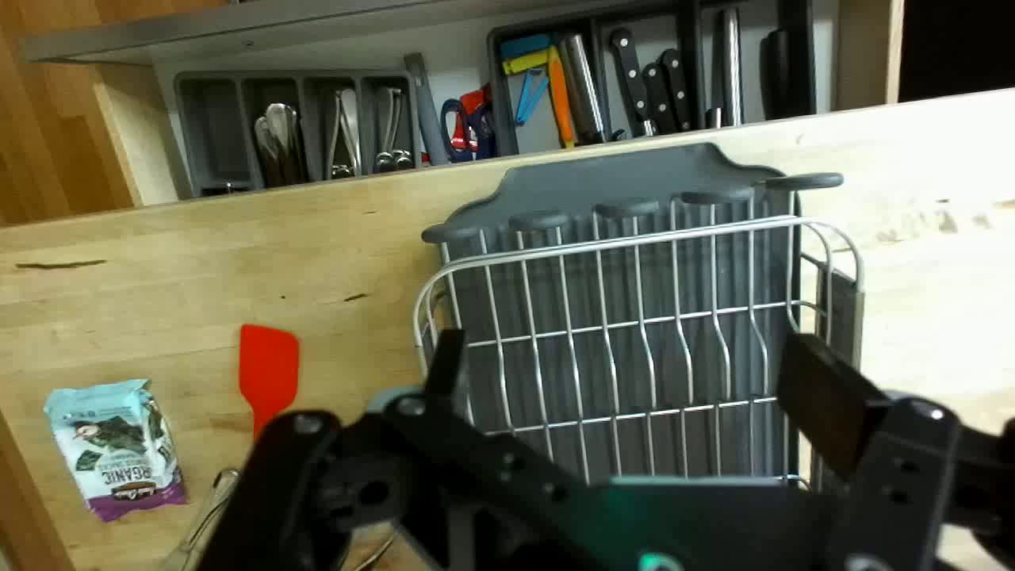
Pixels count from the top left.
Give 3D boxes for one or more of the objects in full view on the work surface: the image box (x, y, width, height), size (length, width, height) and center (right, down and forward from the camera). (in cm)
- snack bag: [43, 379, 143, 142], [13.3, 9.1, 4.2], [-36.9, 15.3, 56.6] cm

